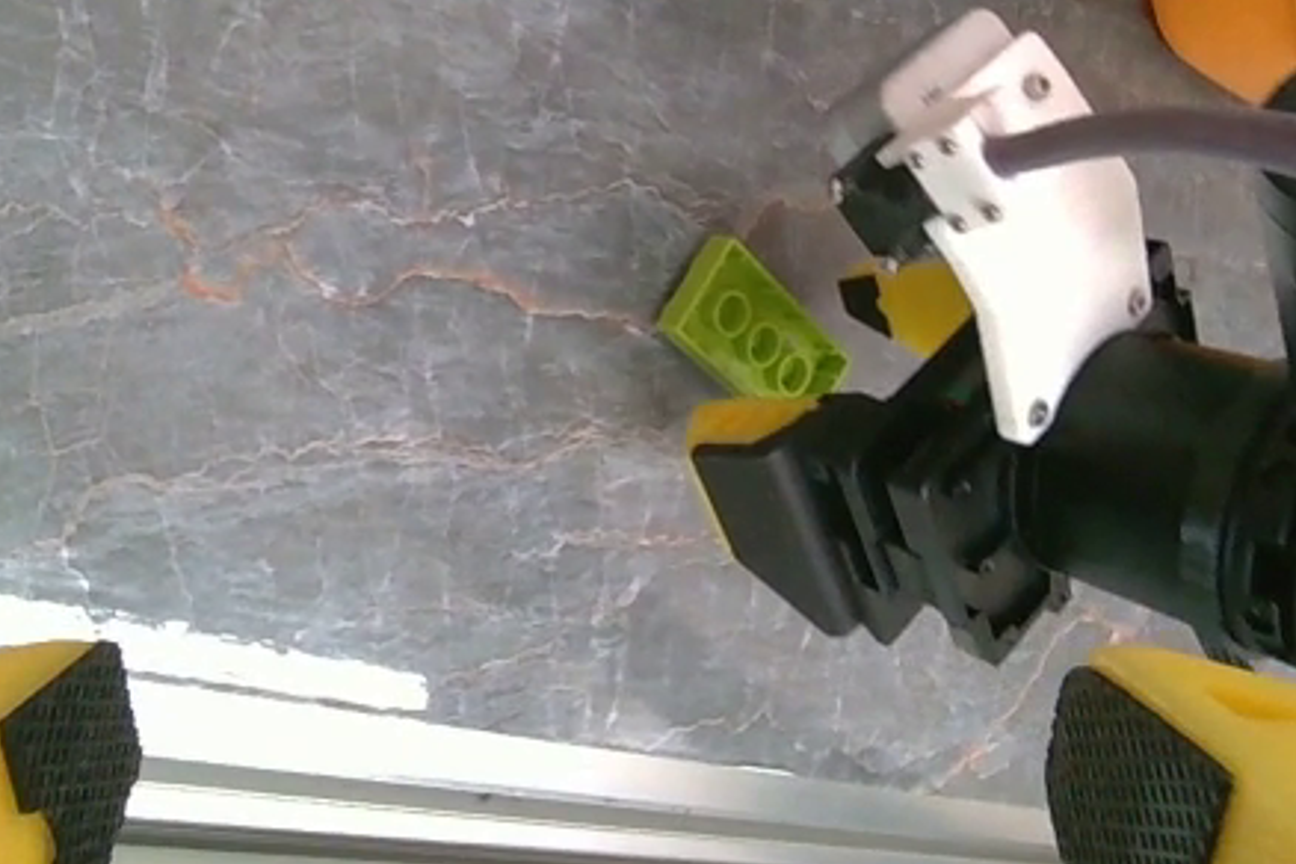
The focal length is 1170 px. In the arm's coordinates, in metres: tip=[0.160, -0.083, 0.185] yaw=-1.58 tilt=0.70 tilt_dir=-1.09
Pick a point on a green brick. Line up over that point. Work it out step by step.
Green brick: pixel (732, 321)
Going straight down, the gripper lands at: (78, 338)
Gap right in the picture ≈ 0.171 m
Gap up in the picture ≈ -0.016 m
Picture right, in the arm's axes = (cos(yaw), sin(yaw)) = (cos(-1.58), sin(-1.58)) = (-0.009, -1.000)
Picture up, in the arm's axes = (-sin(yaw), cos(yaw)) = (1.000, -0.009)
Move = gap right · picture right + gap up · picture up = 0.171 · (-0.009, -1.000) + (-0.016) · (1.000, -0.009) = (-0.018, -0.171) m
New position = tip + move = (0.160, -0.083) + (-0.018, -0.171) = (0.142, -0.254) m
Distance to move = √((-0.018)² + (-0.171)²) = 0.172 m
Lined up already (within 0.02 m)? 0.172 ≥ 0.02, so no
